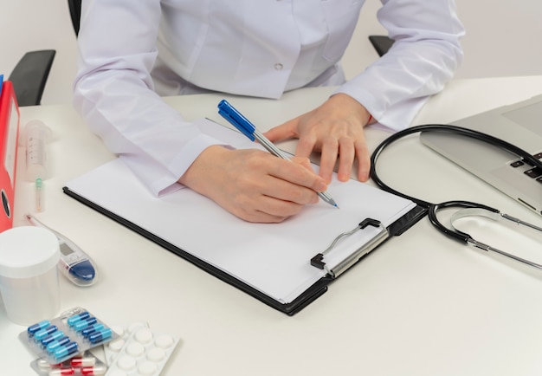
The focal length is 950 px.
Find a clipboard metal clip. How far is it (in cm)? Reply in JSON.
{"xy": [354, 254], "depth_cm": 78.5}
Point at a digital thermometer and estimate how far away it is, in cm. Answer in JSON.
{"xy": [71, 258], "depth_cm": 77.5}
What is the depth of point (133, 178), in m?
0.888
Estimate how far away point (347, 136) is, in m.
0.942
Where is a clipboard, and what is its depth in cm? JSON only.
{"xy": [245, 242], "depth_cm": 80.0}
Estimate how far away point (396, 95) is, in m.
1.036
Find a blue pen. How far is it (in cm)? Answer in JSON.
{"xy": [258, 136], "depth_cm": 85.7}
